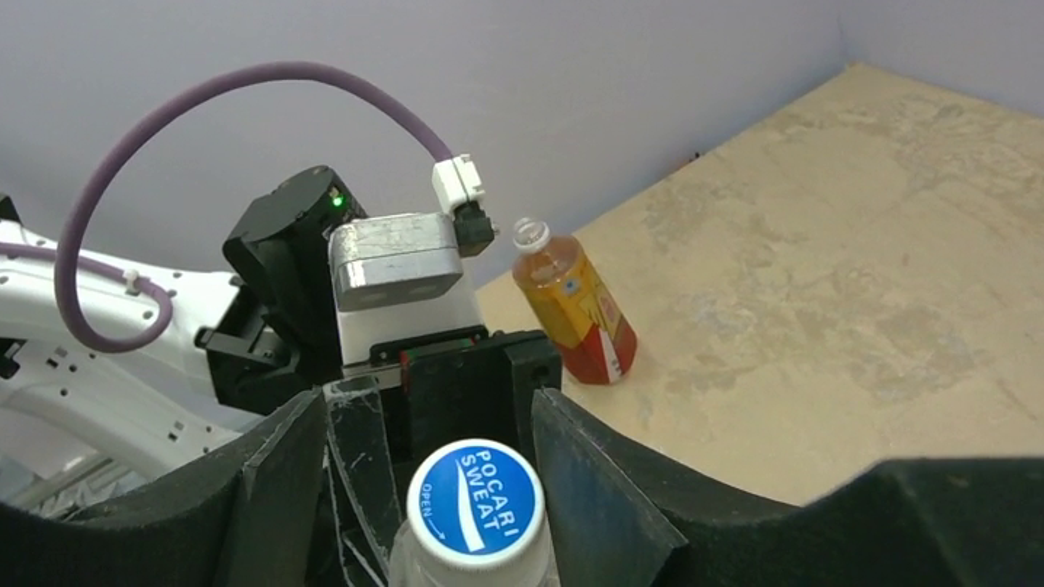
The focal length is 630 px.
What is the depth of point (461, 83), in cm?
71.0
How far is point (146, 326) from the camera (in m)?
0.365
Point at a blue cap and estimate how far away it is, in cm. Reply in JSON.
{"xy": [476, 491], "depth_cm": 13.4}
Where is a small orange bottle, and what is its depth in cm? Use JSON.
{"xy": [570, 300], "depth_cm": 53.6}
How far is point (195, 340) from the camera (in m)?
0.359
